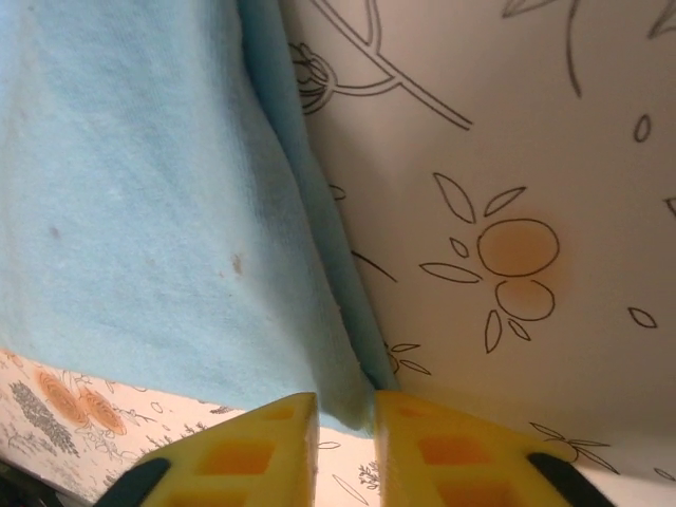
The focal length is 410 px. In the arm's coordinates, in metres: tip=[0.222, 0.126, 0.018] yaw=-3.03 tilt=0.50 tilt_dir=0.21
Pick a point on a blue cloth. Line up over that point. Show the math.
Blue cloth: pixel (174, 252)
Going straight down, the gripper lands at: (346, 410)
Error right in the picture: about -0.043 m
Error up in the picture: about 0.031 m
Picture right, in the arm's axes = (cos(yaw), sin(yaw)) = (cos(-3.03), sin(-3.03)) = (-0.994, -0.111)
Picture up, in the arm's axes = (-sin(yaw), cos(yaw)) = (0.111, -0.994)
Move = error right * picture right + error up * picture up = -0.043 * (-0.994, -0.111) + 0.031 * (0.111, -0.994) = (0.046, -0.026) m
Target = tip + move = (0.222, 0.126) + (0.046, -0.026) = (0.268, 0.100) m
Distance to move = sqrt(0.046^2 + (-0.026)^2) = 0.053 m
Lined up already (within 0.02 m)? 0.053 >= 0.02, so no
